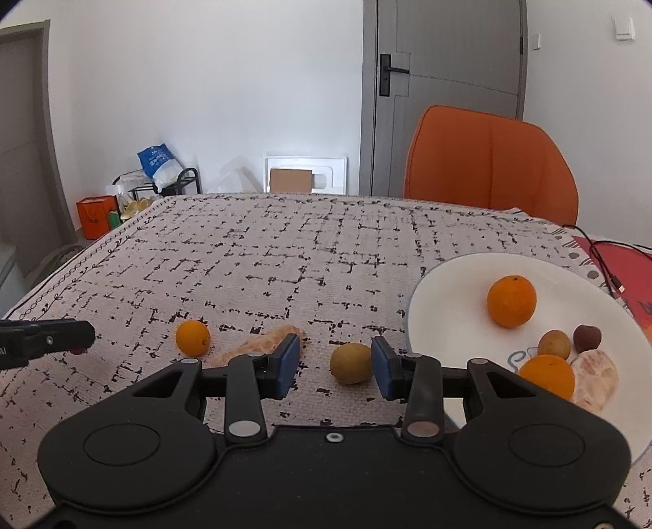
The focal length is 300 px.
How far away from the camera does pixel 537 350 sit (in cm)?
18.5

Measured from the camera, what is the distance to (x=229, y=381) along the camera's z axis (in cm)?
7.6

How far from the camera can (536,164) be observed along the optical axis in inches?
23.86

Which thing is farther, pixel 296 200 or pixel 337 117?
pixel 337 117

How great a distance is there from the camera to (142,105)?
4.886ft

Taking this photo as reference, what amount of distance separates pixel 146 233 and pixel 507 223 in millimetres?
505

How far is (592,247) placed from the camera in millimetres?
315

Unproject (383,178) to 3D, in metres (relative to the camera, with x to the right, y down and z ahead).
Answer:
(0.265, -0.491, 1.599)

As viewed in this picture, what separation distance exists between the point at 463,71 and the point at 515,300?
5.096ft

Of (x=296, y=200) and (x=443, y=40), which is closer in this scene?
(x=296, y=200)

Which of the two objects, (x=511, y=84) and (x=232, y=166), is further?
(x=232, y=166)

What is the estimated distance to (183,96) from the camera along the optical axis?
57.47 inches

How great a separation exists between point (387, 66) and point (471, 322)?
1514 mm

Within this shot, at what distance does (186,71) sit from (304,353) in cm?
191.0

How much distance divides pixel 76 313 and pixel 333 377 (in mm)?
249

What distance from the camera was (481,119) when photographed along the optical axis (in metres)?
0.625

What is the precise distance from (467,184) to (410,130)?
3.177 feet

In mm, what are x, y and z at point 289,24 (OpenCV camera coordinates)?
(-240, -1288, 1205)

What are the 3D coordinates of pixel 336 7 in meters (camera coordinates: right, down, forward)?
(0.009, -1.339, 1.131)

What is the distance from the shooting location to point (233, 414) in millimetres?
61

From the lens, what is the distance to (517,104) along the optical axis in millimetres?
1247

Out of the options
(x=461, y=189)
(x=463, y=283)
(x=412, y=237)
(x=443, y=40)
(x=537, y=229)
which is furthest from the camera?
(x=443, y=40)

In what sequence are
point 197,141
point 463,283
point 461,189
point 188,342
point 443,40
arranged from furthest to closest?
point 197,141 > point 443,40 > point 461,189 > point 463,283 > point 188,342
